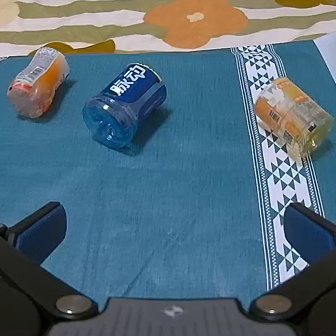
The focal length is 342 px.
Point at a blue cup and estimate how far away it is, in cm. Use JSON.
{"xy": [124, 107], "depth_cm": 36.0}
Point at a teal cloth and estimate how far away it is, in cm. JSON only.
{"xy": [168, 191], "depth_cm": 35.6}
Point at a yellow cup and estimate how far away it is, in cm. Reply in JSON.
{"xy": [295, 116], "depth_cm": 35.0}
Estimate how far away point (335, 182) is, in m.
0.350
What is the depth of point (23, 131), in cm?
41.9
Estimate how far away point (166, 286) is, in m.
0.287
